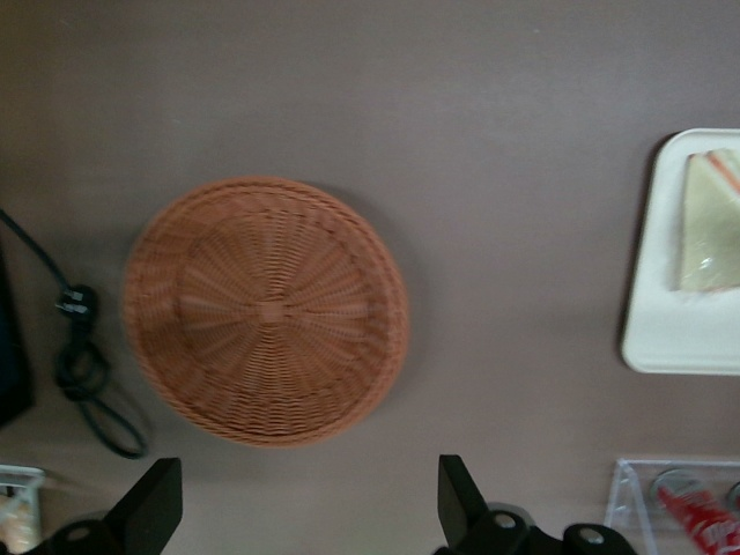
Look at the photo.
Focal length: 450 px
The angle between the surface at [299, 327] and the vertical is 89°.
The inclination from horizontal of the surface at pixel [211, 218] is 51°.
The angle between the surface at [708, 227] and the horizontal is 3°.
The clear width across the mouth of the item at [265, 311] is 27.4 centimeters.
